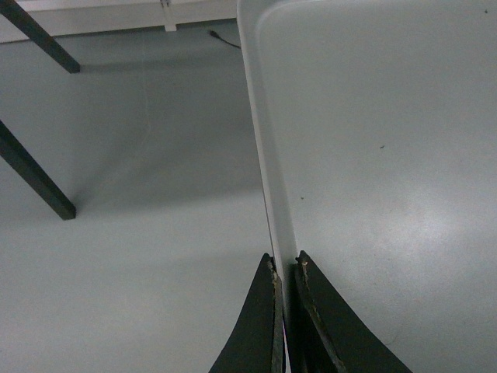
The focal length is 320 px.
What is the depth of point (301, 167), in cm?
11.9
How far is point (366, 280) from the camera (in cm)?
10.4
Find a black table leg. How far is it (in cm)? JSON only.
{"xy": [12, 151], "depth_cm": 70.2}
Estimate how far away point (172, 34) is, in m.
1.173
